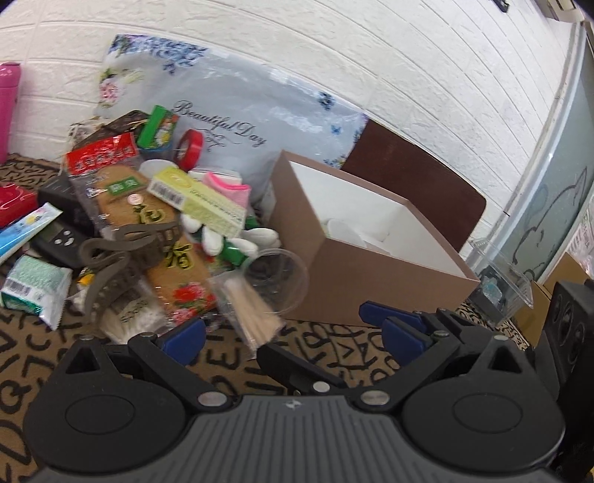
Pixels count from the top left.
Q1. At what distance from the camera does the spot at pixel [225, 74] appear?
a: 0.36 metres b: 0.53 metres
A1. a

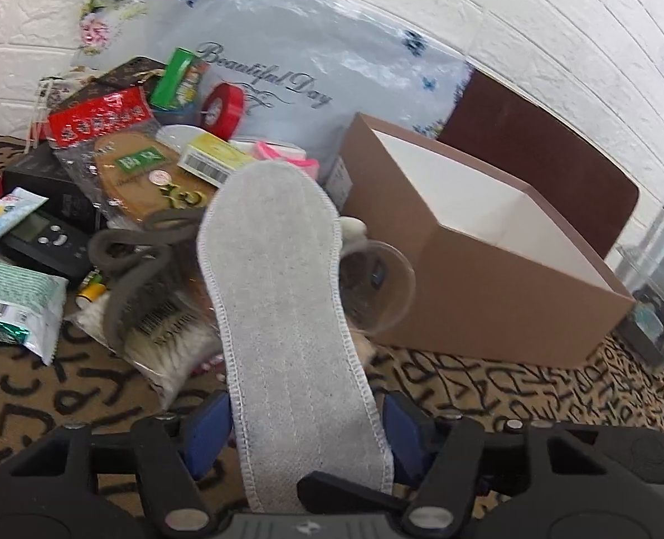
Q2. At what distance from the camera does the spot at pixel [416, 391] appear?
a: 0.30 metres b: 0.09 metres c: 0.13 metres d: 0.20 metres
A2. a

